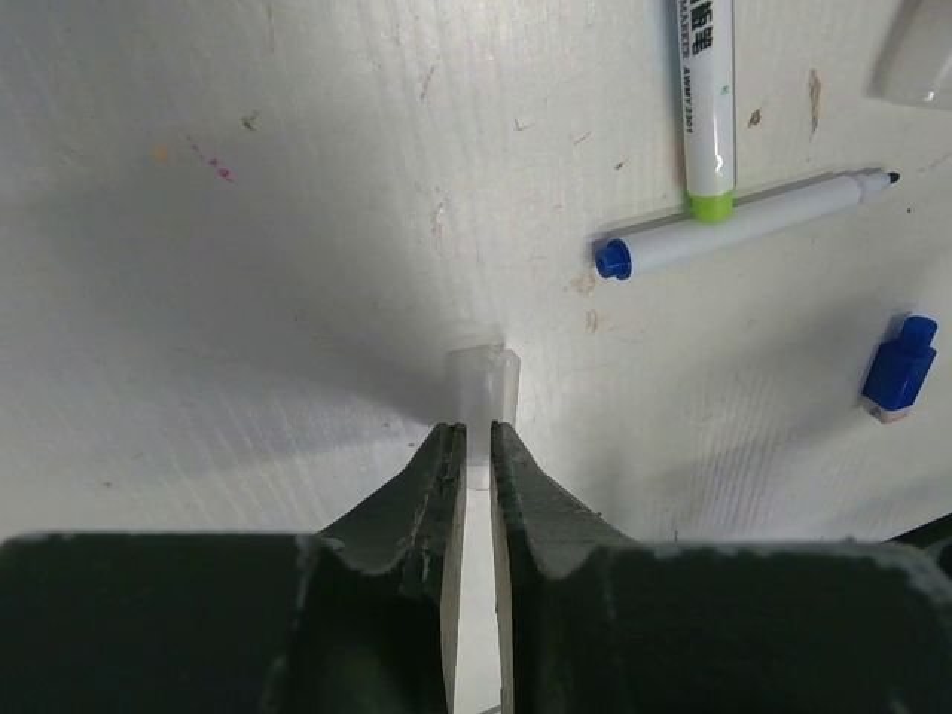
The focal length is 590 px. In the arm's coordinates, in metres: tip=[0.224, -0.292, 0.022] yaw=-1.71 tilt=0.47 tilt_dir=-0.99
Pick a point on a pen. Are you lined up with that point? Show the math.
Pen: at (646, 252)
Going straight down, the gripper lands at: (469, 420)
Offset right in the image ~ 0.040 m
Offset up in the image ~ 0.044 m
Image right, in the arm's axes = (cos(yaw), sin(yaw)) = (cos(-1.71), sin(-1.71)) = (-0.139, -0.990)
Image up, in the arm's axes = (-sin(yaw), cos(yaw)) = (0.990, -0.139)
Move = offset right * image right + offset up * image up = 0.040 * (-0.139, -0.990) + 0.044 * (0.990, -0.139) = (0.038, -0.046) m
Goal = tip + move = (0.224, -0.292) + (0.038, -0.046) = (0.262, -0.338) m
Length of the move = sqrt(0.038**2 + (-0.046)**2) = 0.060 m
Lined up (within 0.02 m)? 0.060 >= 0.02, so no
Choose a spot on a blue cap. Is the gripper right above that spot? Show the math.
Blue cap: at (903, 357)
Going straight down, the gripper lands at: (469, 420)
Offset right in the image ~ 0.152 m
Offset up in the image ~ -0.008 m, ignoring height (the point only appears above the landing spot because of the viewpoint)
Image right, in the arm's axes = (cos(yaw), sin(yaw)) = (cos(-1.71), sin(-1.71)) = (-0.139, -0.990)
Image up, in the arm's axes = (-sin(yaw), cos(yaw)) = (0.990, -0.139)
Move = offset right * image right + offset up * image up = 0.152 * (-0.139, -0.990) + (-0.008) * (0.990, -0.139) = (-0.029, -0.149) m
Goal = tip + move = (0.224, -0.292) + (-0.029, -0.149) = (0.195, -0.441) m
Length of the move = sqrt((-0.029)**2 + (-0.149)**2) = 0.152 m
Lined up (within 0.02 m)? 0.152 >= 0.02, so no
